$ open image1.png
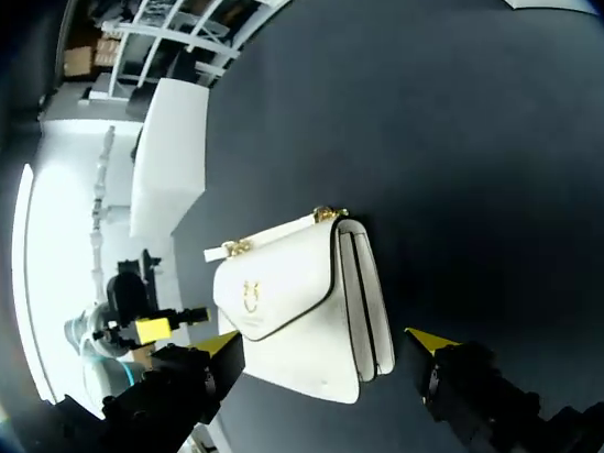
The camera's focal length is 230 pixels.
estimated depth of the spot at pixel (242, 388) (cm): 35.0
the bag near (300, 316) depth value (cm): 15.8
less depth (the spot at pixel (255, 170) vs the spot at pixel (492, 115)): spot at pixel (492, 115)
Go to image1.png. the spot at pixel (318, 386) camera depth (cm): 14.5
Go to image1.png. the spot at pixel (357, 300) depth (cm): 14.9
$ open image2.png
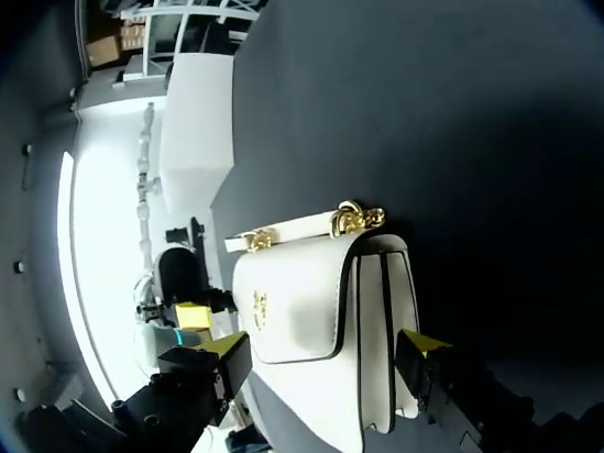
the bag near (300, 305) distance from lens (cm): 12.1
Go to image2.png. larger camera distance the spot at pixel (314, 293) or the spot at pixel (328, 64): spot at pixel (328, 64)
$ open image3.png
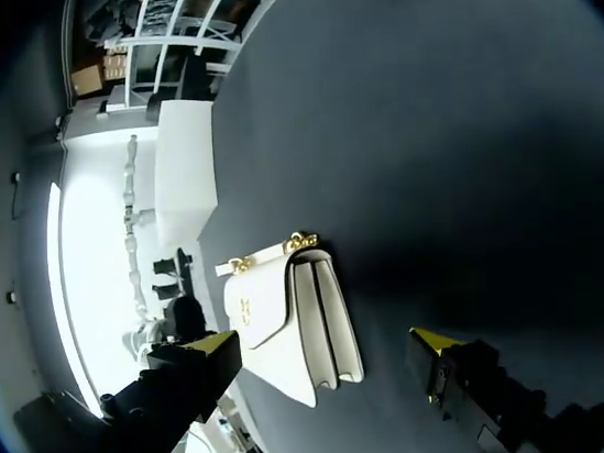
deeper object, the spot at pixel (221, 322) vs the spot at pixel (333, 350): spot at pixel (221, 322)
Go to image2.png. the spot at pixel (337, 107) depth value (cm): 16.4
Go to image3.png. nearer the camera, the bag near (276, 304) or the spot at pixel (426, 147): spot at pixel (426, 147)
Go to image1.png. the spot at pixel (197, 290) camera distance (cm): 48.3
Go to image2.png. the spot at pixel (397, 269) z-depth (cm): 11.3
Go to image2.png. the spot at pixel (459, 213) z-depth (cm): 9.4
